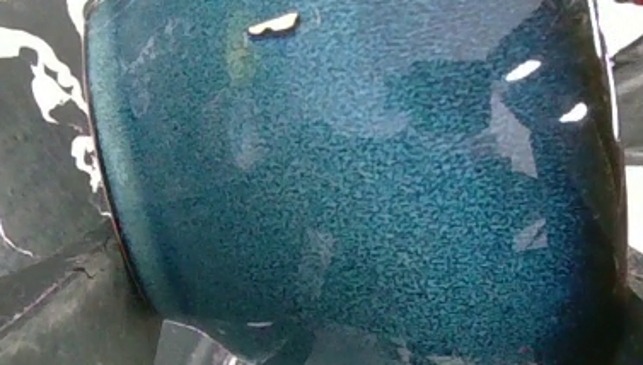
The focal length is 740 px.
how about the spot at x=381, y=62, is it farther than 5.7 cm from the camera yes
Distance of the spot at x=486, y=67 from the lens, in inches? roughly 3.4 in
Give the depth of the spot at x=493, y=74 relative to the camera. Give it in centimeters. roughly 8.5 cm
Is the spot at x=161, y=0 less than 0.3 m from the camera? yes
